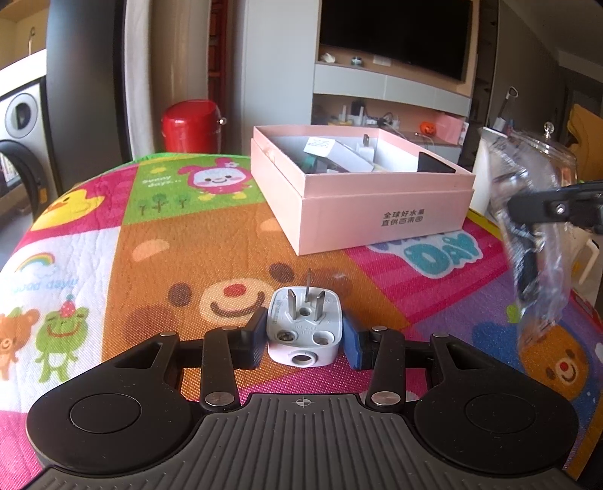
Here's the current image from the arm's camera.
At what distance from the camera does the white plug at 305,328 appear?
It's about 12.8 cm away.
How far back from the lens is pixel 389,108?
211.8 cm or so.
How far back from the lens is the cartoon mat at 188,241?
23.3 cm from the camera.
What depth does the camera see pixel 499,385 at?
5.6 cm, roughly.
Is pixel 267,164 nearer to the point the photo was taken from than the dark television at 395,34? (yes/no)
Yes
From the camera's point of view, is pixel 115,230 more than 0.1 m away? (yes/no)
Yes
